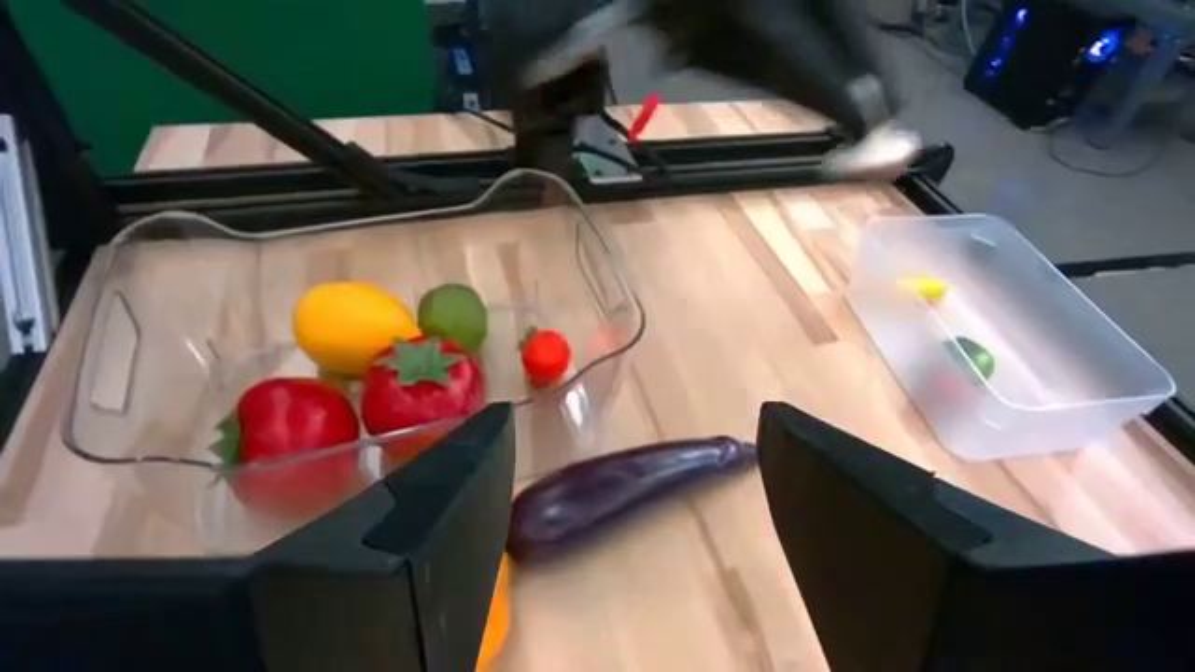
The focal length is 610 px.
> For a two-finger grasp, how wide is the little red tomato at (544, 351)? (Unit: centimeters)
About 3.2 cm, judging by the image.
> Say the depth of the yellow fruit at (351, 325). (Unit: centimeters)
36.0 cm from the camera.
> Tell me the distance from the camera to the green ball at (450, 316). (Unit: centimeters)
38.4 cm.
